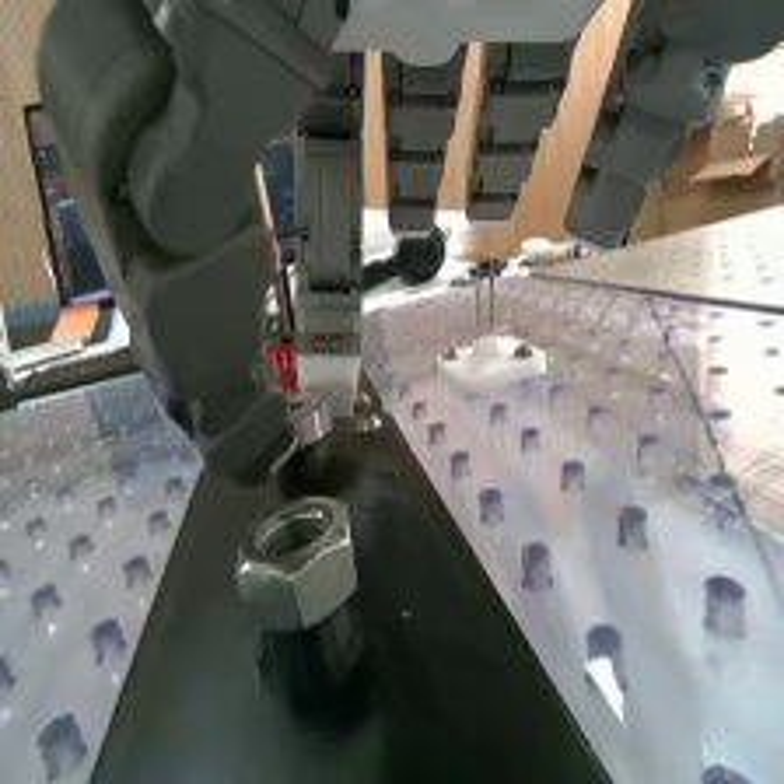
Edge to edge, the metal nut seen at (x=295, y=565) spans 17 millimetres.
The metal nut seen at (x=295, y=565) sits 73 millimetres from the camera.
